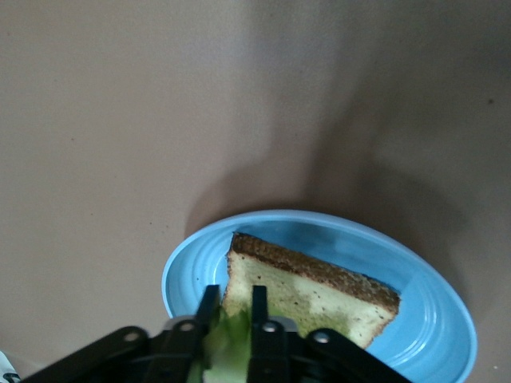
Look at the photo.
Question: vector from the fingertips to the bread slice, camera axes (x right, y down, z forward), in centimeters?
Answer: (4.8, 0.4, 3.1)

